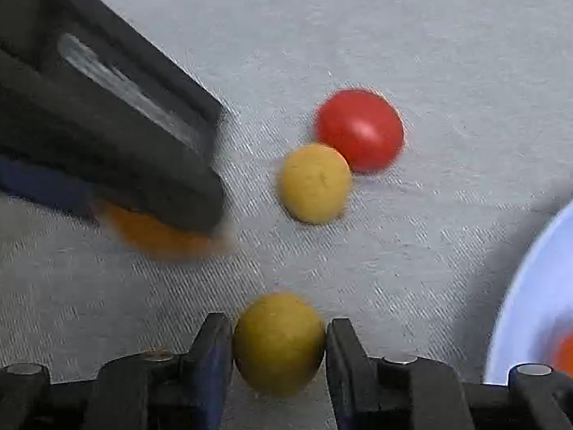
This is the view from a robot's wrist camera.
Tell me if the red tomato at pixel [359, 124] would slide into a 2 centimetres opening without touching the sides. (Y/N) N
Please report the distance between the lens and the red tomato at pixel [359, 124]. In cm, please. 22.1 centimetres
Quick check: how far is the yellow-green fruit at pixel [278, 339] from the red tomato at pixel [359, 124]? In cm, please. 10.9 centimetres
